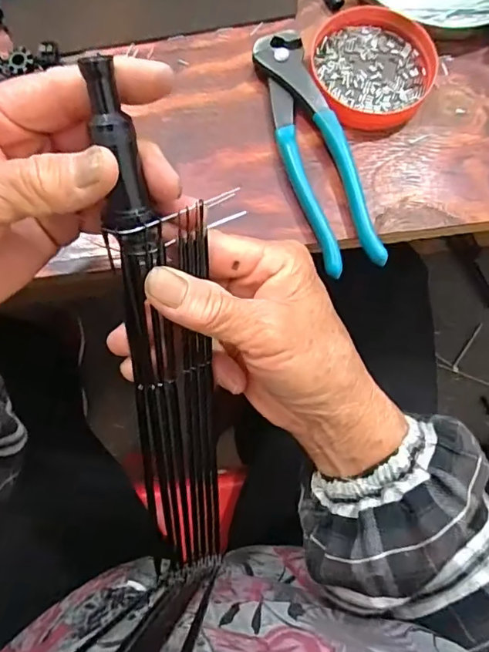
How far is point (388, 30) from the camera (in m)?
0.32
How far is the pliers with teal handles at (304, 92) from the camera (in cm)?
31.2
